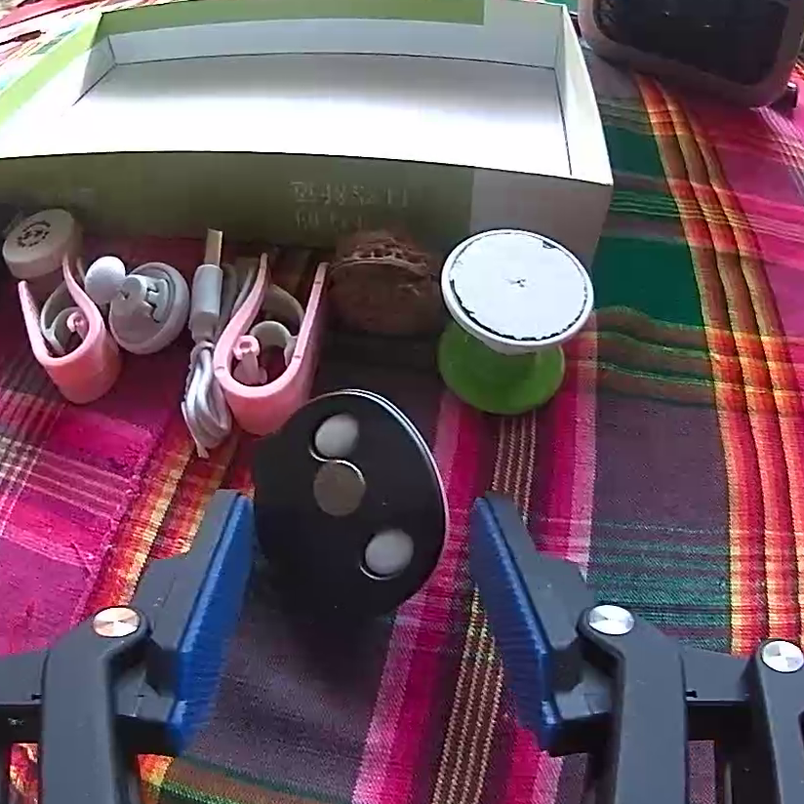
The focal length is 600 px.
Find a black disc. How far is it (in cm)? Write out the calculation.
Location: (351, 521)
Edge pixels: (339, 391), (360, 615)
Span in pixels = √((360 - 339)² + (615 - 391)²) = 225 px
Actual span ≈ 4.5 cm
Depth = focal length × actual span / span in pixels = 600 × 4.5 / 225 = 12.0 cm
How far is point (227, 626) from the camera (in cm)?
9.2
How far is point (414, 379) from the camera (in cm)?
15.3
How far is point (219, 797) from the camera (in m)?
0.093
